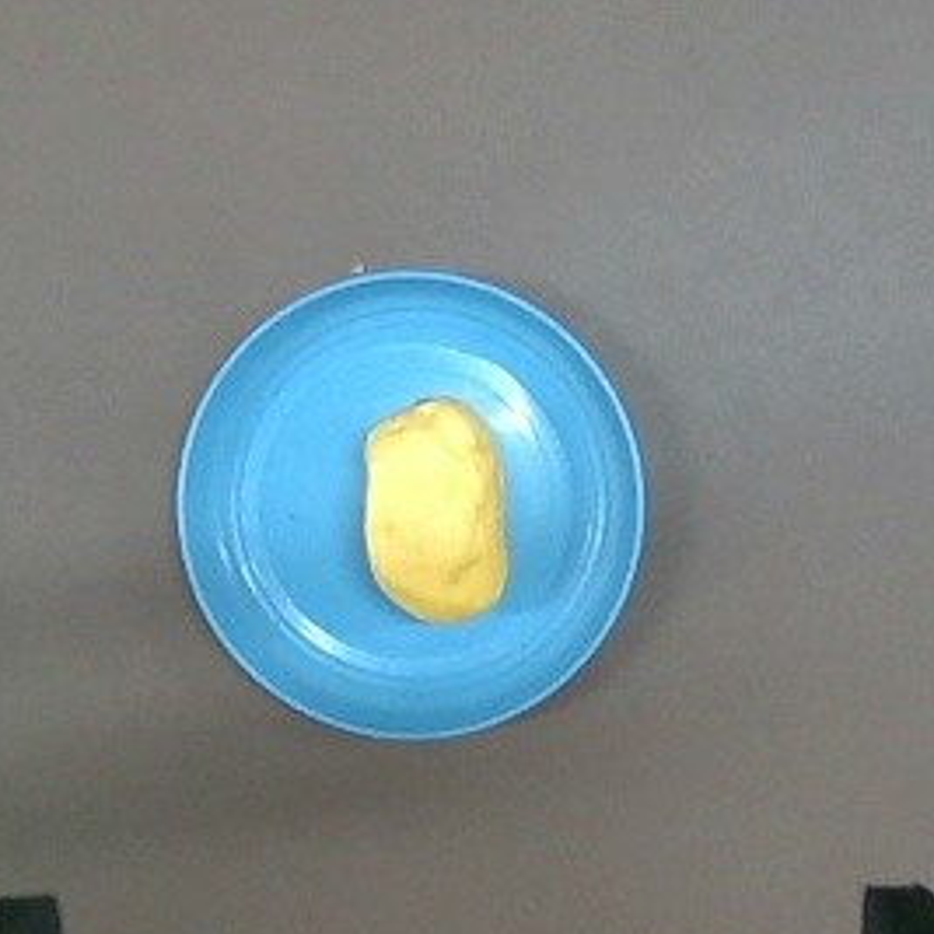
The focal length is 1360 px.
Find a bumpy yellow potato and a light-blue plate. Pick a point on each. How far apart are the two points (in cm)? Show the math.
Bumpy yellow potato: pixel (432, 460), depth ≈ 54.7 cm
Light-blue plate: pixel (271, 501), depth ≈ 58.9 cm
Offset in the image plane ≈ 7.6 cm
Depth offset = 58.9 - 54.7 = 4.2 cm
Straight-line distance = √(offset in the image plane² + depth offset²) = √(7.6² + 4.2²) = 8.7 cm
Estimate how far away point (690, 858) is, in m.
0.593
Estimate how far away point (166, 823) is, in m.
0.599
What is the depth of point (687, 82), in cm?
58.9
